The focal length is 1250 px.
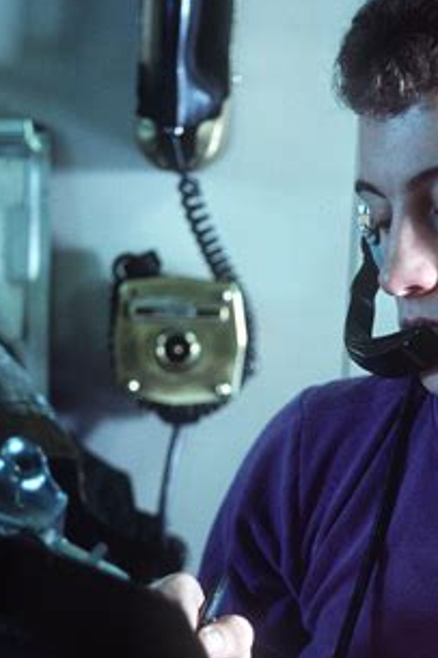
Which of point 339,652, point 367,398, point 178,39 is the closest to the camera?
point 339,652

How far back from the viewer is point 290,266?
1656 mm

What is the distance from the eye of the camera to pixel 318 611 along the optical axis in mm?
1136

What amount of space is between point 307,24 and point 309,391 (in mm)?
571

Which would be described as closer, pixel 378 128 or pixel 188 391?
pixel 378 128

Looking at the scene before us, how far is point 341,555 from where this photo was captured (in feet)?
3.70

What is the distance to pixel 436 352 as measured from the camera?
3.35ft

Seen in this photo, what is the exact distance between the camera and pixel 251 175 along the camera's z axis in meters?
1.65

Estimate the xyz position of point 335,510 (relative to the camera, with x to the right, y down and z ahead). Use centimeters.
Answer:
(11, 17, 116)

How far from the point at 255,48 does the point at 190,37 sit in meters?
0.11

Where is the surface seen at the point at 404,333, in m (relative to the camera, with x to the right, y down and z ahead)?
(0.15, 0.00, 1.03)

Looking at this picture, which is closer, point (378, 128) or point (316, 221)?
point (378, 128)

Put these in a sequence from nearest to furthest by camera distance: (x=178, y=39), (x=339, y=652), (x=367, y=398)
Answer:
1. (x=339, y=652)
2. (x=367, y=398)
3. (x=178, y=39)

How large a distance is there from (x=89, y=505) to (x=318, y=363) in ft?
1.23

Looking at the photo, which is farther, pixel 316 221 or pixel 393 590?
pixel 316 221

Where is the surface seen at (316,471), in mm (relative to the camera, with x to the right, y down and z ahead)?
(93, 137, 1197)

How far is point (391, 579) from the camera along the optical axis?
1061 mm

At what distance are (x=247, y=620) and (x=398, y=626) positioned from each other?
0.51 feet

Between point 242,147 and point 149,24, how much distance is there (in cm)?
19

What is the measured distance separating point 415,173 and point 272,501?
387mm

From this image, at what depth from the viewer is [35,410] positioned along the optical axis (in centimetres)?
139

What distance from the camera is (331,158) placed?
164 cm

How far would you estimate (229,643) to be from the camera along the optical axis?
1.01 meters
